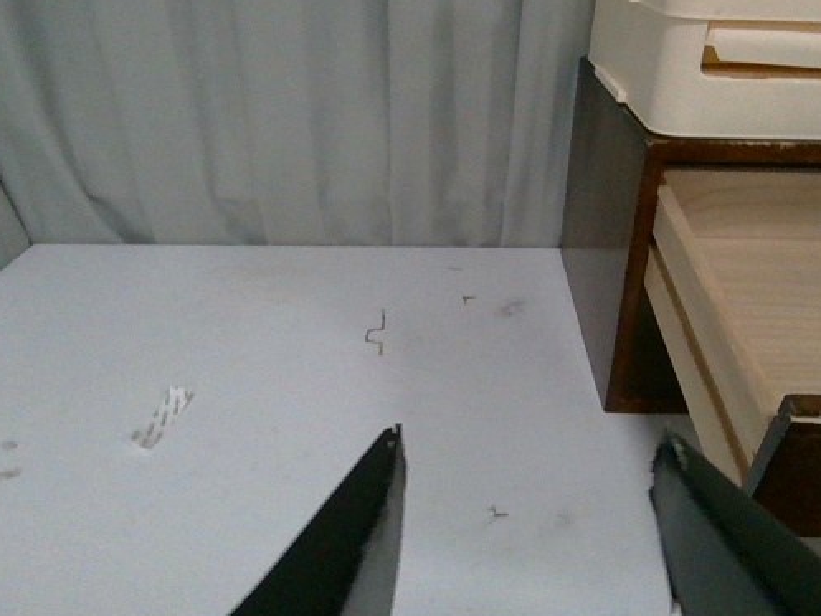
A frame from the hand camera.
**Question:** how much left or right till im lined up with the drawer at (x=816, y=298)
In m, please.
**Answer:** right 0.21 metres

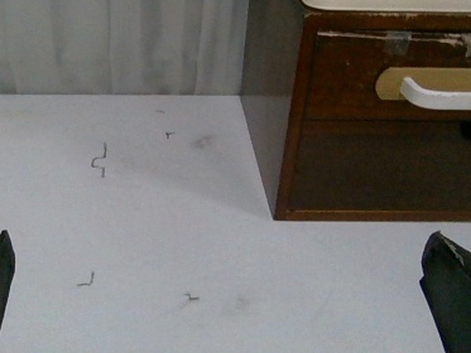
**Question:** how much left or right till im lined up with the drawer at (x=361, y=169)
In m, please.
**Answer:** right 0.18 metres

